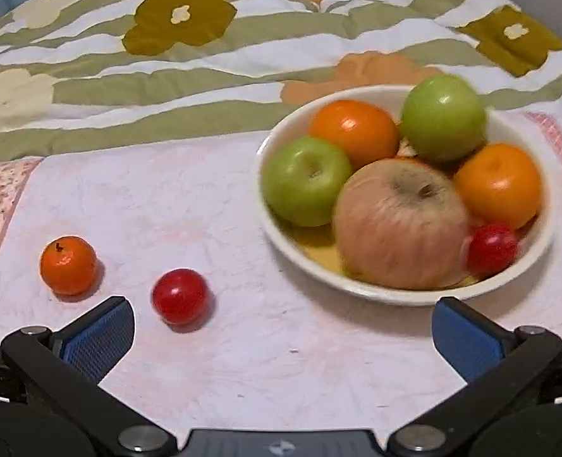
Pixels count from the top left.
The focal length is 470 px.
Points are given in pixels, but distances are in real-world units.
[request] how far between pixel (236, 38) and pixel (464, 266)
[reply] 70.9 cm
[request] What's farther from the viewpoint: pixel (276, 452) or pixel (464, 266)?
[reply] pixel (464, 266)
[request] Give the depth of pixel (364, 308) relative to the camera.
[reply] 26.6 cm
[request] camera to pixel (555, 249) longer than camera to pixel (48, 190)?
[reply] nope
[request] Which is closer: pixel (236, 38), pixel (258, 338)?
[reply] pixel (258, 338)
